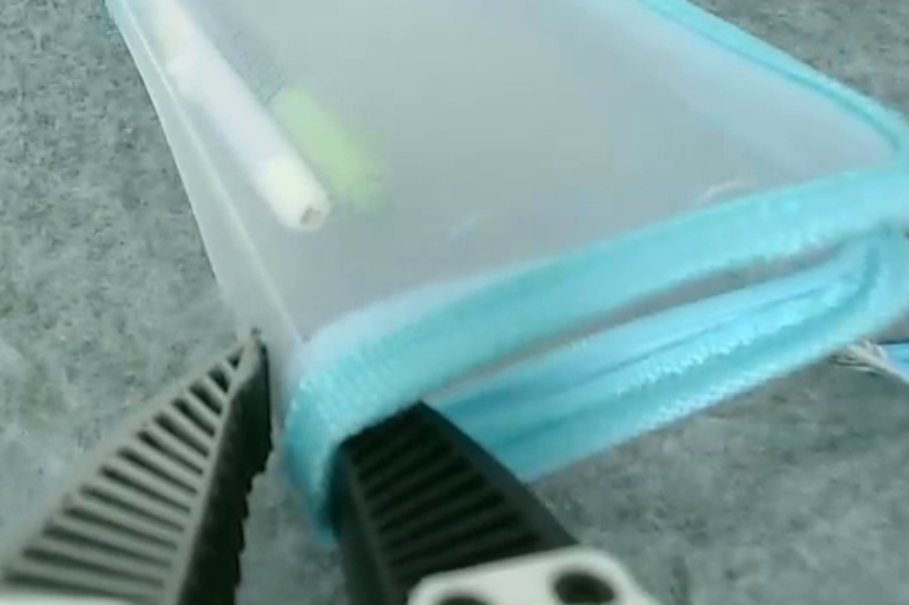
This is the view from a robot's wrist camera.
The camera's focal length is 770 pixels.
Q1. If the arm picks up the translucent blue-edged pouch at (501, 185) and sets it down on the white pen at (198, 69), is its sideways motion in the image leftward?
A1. yes

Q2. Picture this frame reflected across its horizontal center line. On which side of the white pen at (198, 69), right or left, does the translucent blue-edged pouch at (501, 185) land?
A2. right

